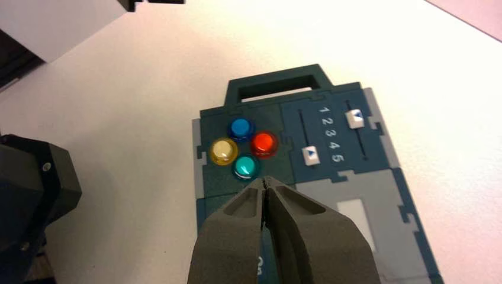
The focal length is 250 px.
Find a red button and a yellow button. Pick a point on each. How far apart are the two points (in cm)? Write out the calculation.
Red button: at (264, 141), depth ≈ 27.8 cm
Yellow button: at (224, 151), depth ≈ 28.1 cm
Gap across the image ≈ 4.6 cm
Depth gap = 28.1 - 27.8 = 0.3 cm
Total distance = √(gap across the image² + depth gap²) = √(4.6² + 0.3²) = 4.6 cm
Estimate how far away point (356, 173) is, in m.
0.259
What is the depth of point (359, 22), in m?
0.435
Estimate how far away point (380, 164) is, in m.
0.259
